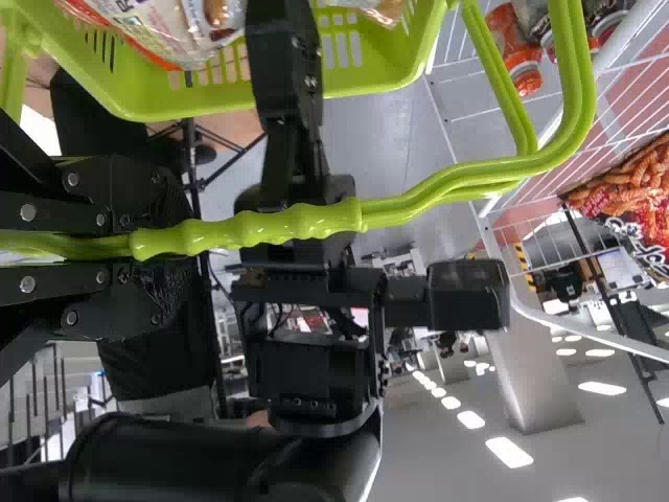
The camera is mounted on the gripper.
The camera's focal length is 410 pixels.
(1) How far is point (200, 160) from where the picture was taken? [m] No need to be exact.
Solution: Point (200, 160) lies at roughly 1.6 m from the camera.
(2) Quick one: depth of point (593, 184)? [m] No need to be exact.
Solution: The depth of point (593, 184) is 0.6 m.
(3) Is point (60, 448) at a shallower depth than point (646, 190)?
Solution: no
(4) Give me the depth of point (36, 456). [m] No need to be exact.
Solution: Point (36, 456) is at a depth of 5.6 m.
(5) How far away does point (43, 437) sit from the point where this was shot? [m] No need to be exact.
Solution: In this image, the depth of point (43, 437) is roughly 5.6 m.
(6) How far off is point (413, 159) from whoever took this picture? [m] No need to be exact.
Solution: From the lens, point (413, 159) is about 2.6 m away.
